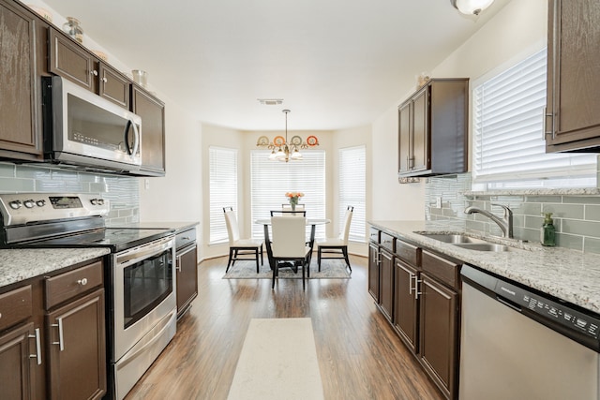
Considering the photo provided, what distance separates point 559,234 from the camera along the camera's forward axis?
5.32ft

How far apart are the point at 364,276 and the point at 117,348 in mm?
3382

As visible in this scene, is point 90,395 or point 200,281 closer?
point 90,395

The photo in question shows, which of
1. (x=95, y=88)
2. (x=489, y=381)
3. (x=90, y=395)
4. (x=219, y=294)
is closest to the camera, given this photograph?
(x=489, y=381)

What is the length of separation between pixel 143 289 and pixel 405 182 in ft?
10.7

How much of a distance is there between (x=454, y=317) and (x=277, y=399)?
46.7 inches

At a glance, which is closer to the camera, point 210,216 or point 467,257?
point 467,257

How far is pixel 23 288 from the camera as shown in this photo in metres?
1.15

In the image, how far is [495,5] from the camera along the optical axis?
204cm

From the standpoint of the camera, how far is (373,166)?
527 centimetres

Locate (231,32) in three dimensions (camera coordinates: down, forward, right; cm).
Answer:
(-139, 237, -57)

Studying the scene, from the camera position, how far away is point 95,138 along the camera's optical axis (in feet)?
6.23

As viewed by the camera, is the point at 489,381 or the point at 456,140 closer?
the point at 489,381

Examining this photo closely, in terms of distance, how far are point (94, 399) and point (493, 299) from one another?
209cm

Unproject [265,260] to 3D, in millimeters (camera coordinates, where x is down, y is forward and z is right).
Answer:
(1146, 5387, -643)

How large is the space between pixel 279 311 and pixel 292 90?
270cm

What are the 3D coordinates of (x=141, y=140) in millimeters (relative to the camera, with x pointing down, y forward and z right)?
(-532, 2541, -1409)

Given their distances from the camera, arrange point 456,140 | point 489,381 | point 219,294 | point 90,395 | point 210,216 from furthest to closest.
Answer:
point 210,216 > point 219,294 > point 456,140 > point 90,395 > point 489,381

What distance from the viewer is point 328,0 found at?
1.99 m

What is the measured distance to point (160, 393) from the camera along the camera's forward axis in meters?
1.85

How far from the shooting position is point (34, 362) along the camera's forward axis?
3.90 feet

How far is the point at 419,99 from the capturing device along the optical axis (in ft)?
8.58

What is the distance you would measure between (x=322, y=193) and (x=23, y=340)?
17.3ft
